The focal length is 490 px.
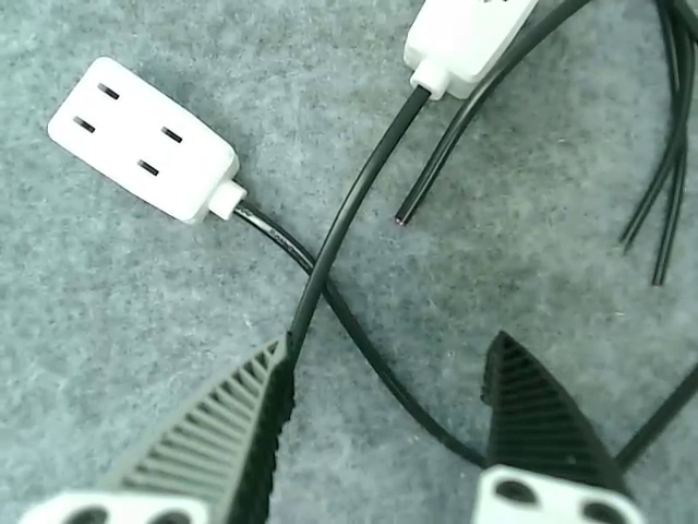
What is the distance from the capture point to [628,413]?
0.137m

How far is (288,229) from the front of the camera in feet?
0.448

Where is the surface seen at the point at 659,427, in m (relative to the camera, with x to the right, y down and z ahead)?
(0.087, 0.046, 0.135)

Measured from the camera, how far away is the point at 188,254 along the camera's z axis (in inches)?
5.33

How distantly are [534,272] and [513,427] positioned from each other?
6.5cm

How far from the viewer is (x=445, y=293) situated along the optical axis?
0.136 m

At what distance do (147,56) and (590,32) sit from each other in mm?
124

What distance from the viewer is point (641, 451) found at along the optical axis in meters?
0.135

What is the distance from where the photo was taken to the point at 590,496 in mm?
68

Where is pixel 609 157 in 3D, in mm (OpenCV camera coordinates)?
(76, -28, 139)

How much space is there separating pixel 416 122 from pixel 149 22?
0.079 meters

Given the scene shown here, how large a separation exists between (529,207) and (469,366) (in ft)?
0.153

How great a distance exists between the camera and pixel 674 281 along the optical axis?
0.453 feet

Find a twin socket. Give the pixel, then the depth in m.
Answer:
(143, 135), 0.123 m

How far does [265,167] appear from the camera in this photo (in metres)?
0.137
